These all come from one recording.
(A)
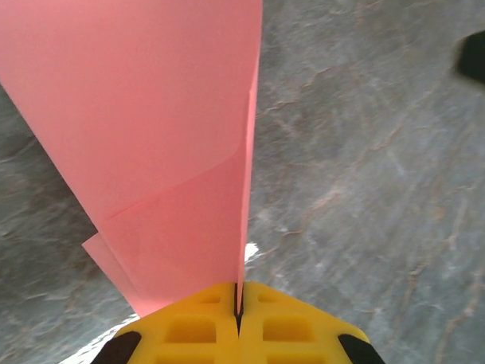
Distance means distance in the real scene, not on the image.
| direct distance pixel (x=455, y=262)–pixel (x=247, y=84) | 202 mm |
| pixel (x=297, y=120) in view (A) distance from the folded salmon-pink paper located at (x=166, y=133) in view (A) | 64 mm |
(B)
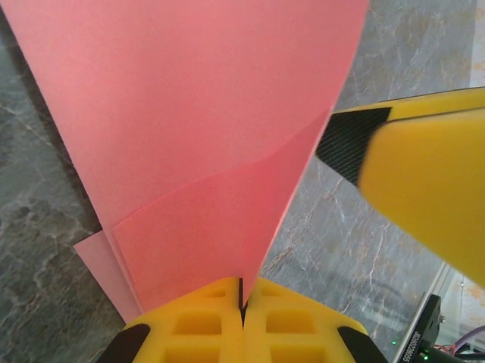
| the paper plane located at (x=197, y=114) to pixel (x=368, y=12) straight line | 139 mm |
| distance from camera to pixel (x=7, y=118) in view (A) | 96 mm |
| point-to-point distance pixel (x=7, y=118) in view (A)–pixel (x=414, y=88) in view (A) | 205 mm |
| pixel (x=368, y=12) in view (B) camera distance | 171 mm |
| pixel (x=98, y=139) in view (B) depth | 76 mm |
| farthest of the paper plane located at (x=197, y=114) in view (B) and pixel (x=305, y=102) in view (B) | pixel (x=305, y=102) in view (B) |
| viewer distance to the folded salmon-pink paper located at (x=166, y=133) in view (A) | 121 mm |
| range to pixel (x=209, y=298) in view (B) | 75 mm |
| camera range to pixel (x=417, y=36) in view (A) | 188 mm |
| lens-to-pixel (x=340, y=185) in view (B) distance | 172 mm |
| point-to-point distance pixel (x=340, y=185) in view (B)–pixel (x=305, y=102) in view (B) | 58 mm |
